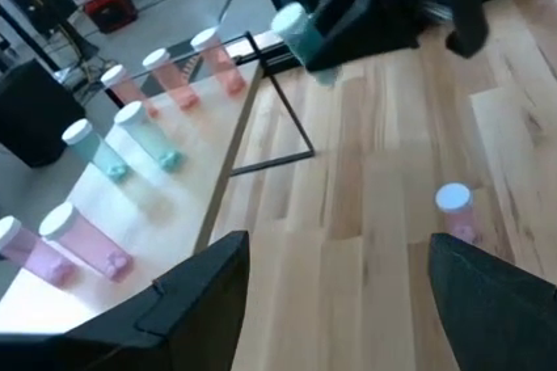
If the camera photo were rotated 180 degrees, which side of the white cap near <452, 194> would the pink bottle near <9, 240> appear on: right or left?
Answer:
right
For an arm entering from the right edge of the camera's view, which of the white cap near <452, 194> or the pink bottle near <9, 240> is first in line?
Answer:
the white cap
